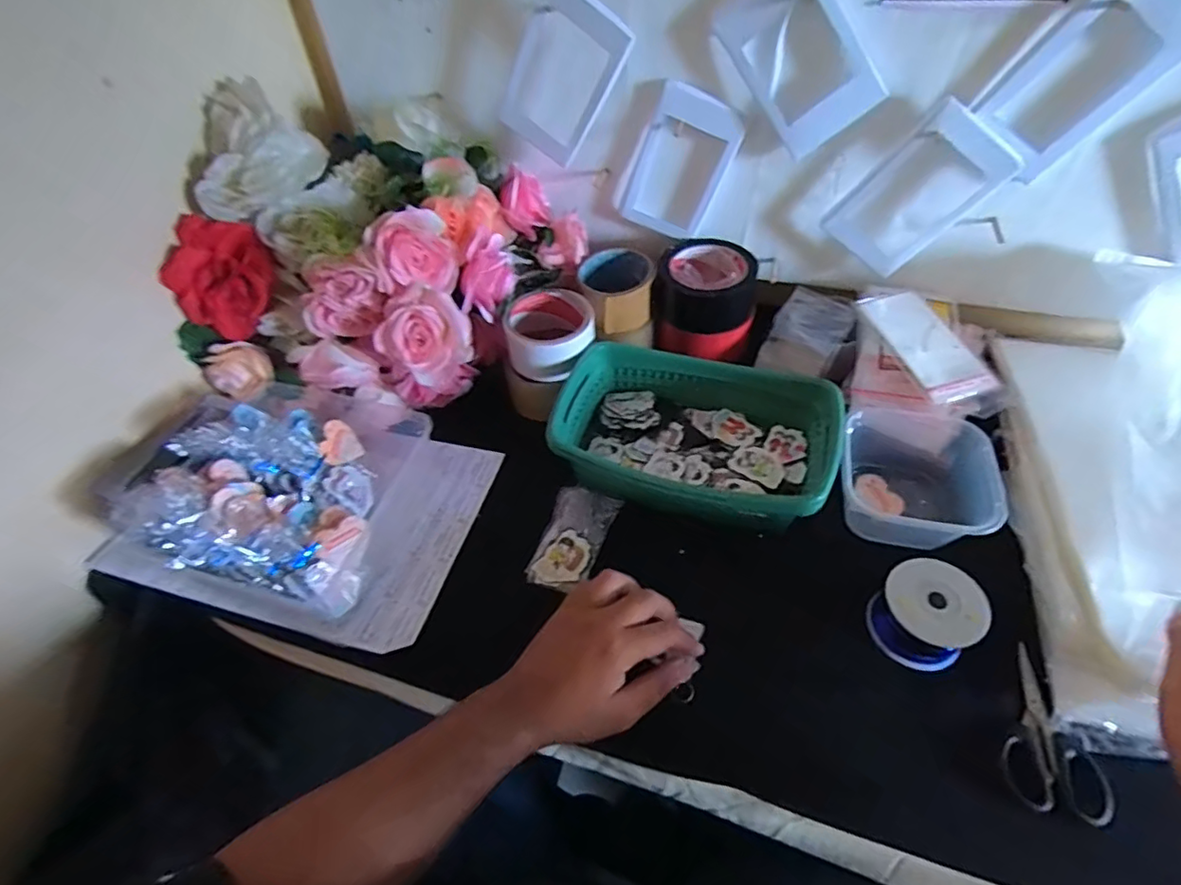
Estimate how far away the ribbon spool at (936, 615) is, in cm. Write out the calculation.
Edges: (888, 573), (983, 638)
Real size ≈ 8.7 cm
Apparent size = √((983 − 888)² + (638 − 573)²) = 115 px
Focal length ≈ 580 px
Depth = focal length × real size / apparent size = 580 × 8.7 / 115 = 43.9 cm
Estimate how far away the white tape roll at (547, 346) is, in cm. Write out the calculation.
Edges: (548, 289), (548, 382)
Real size ≈ 9.6 cm
Apparent size = 382 − 289 = 93 px
Depth = focal length × real size / apparent size = 580 × 9.6 / 93 = 59.9 cm
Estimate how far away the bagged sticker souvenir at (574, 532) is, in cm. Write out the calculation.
Edges: (594, 491), (552, 589)
Real size ≈ 9.5 cm
Apparent size = √((594 − 552)² + (589 − 491)²) = 107 px
Depth = focal length × real size / apparent size = 580 × 9.5 / 107 = 51.5 cm
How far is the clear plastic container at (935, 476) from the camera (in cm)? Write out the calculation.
Edges: (840, 478), (1003, 480)
Real size ≈ 14.3 cm
Apparent size = √((1003 − 840)² + (480 − 478)²) = 163 px
Depth = focal length × real size / apparent size = 580 × 14.3 / 163 = 50.9 cm
